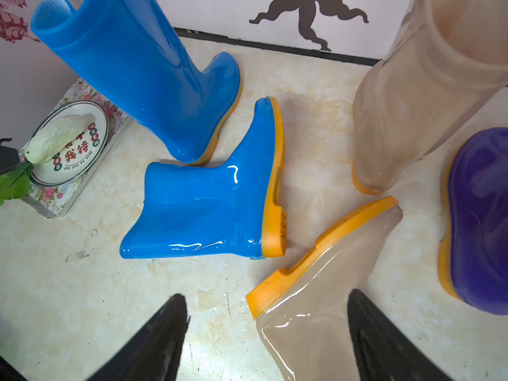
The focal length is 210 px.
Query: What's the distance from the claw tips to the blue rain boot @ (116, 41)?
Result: 9.6 inches.
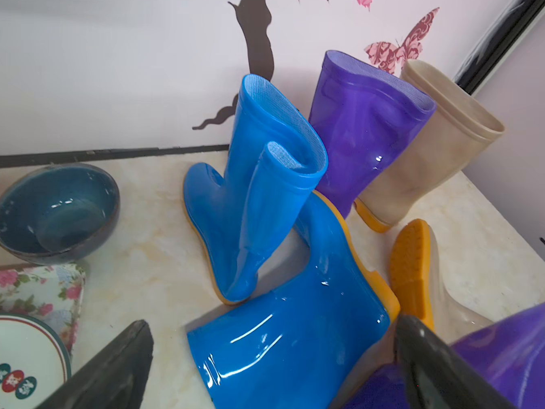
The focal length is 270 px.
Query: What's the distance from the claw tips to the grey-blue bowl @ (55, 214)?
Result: 17.0 inches.
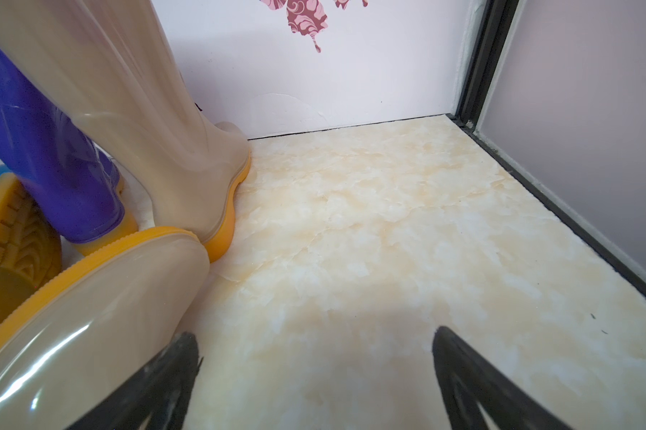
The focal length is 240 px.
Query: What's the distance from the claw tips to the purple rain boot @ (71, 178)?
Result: 10.4 inches.
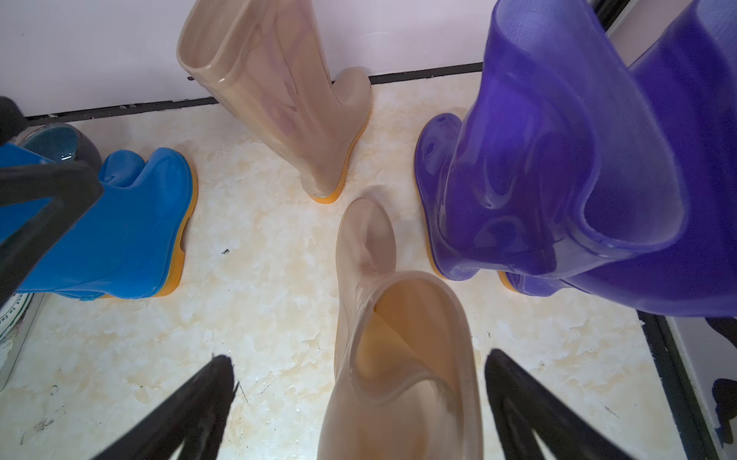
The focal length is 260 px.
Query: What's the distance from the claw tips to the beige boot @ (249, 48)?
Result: 8.3 inches.
